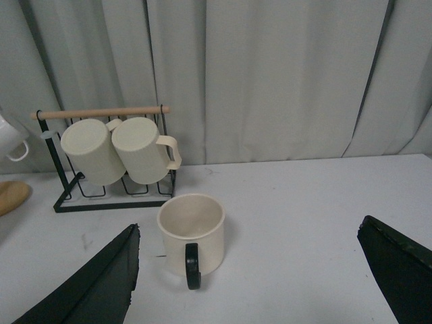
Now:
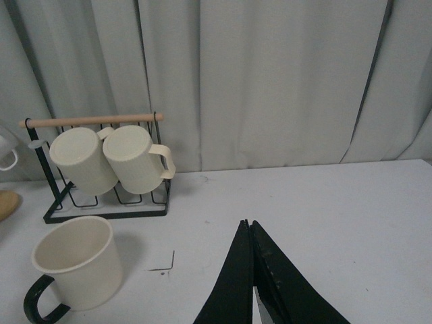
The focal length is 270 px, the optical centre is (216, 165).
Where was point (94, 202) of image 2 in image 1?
[102, 193]
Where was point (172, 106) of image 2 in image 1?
[178, 100]
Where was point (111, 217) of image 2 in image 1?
[118, 206]
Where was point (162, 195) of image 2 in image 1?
[167, 186]
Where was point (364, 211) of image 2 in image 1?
[365, 203]
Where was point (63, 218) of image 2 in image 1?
[72, 207]
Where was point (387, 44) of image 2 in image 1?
[389, 39]
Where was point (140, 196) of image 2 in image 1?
[147, 186]
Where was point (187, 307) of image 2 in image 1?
[192, 290]
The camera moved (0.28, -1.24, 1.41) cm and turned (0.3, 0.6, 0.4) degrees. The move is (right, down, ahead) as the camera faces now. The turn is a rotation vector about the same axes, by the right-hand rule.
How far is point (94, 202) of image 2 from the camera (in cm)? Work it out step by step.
Same point in image 1: (102, 193)
Lens distortion: small
Corrected for the turn = (102, 193) rotated by (-0.3, -0.6, -0.4) degrees = (99, 195)
Disparity in y = 195 - 202 = -7 px, too small to triangulate
Depth by eye ~ 52.2 cm
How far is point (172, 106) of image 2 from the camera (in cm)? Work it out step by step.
Same point in image 1: (178, 100)
Lens distortion: small
Corrected for the turn = (178, 100) rotated by (-0.3, -0.6, -0.4) degrees = (175, 102)
Disparity in y = 102 - 106 = -4 px, too small to triangulate
Depth by eye ~ 52.0 cm
